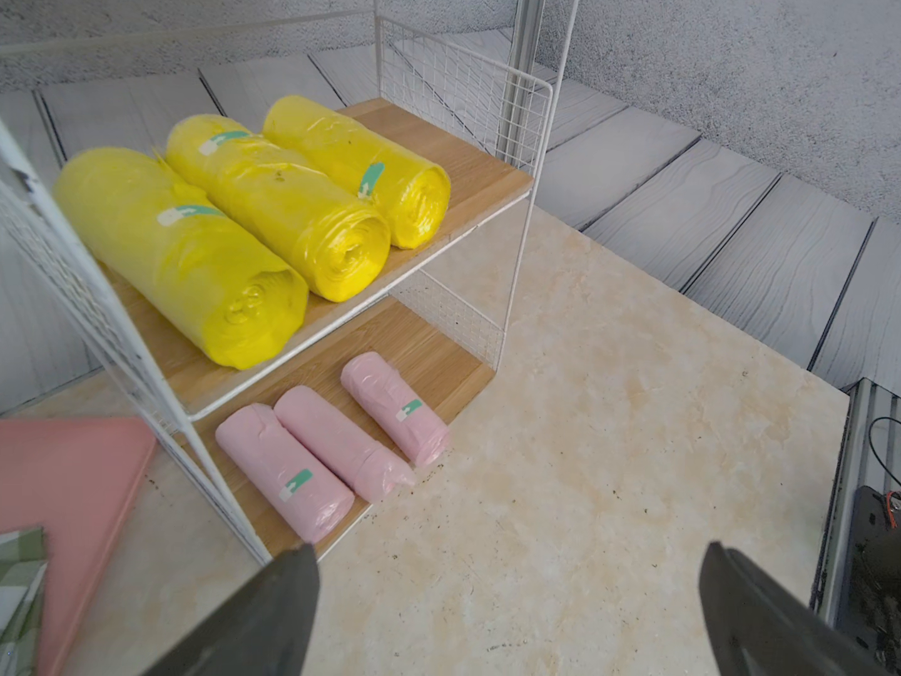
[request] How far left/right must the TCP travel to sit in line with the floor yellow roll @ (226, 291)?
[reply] 11.4 cm left
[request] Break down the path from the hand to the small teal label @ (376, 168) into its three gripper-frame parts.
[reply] 7.2 cm left, then 5.2 cm up, then 20.1 cm forward
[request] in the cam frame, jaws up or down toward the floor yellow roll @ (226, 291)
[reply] Up
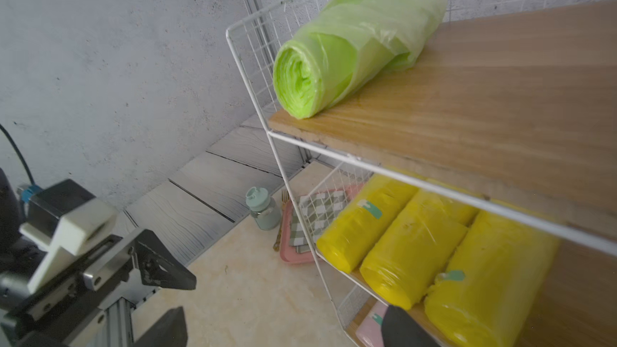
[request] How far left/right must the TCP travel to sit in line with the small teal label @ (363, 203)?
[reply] 8.2 cm right
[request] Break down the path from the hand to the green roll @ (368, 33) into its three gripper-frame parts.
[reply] 4.9 cm right, then 9.5 cm up, then 10.5 cm forward
